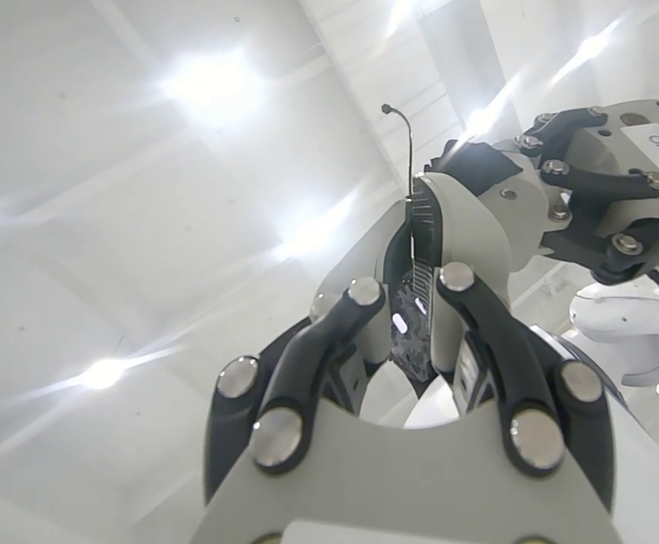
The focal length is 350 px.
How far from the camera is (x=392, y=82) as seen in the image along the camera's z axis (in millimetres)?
2141

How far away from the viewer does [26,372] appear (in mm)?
2633

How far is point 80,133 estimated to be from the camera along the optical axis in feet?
7.086

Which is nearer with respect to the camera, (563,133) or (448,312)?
(448,312)

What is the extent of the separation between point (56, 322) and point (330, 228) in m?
1.654

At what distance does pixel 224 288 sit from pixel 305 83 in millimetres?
1519

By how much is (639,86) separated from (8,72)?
4786mm

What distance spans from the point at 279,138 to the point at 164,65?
0.727 m

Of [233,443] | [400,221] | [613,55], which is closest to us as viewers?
[233,443]

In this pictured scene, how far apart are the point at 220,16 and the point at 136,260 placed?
1609 mm

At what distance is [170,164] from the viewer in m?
2.269

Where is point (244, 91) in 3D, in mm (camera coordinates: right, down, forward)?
(-528, -1131, 2134)

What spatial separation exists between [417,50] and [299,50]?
0.805 m

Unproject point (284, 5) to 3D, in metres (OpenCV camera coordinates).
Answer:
(-0.302, -1.665, 1.977)

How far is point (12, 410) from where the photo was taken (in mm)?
2654

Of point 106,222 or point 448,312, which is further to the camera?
point 106,222

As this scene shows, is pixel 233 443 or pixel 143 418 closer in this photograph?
pixel 233 443

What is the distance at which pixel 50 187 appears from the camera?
7.338 feet

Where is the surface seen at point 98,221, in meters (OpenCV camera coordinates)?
(-1.309, -0.347, 2.400)

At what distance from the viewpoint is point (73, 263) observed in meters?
2.510

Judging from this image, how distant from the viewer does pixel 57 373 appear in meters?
2.648

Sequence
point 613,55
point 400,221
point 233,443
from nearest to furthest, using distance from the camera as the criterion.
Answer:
point 233,443 < point 400,221 < point 613,55

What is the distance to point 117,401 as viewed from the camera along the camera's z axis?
9.783 feet
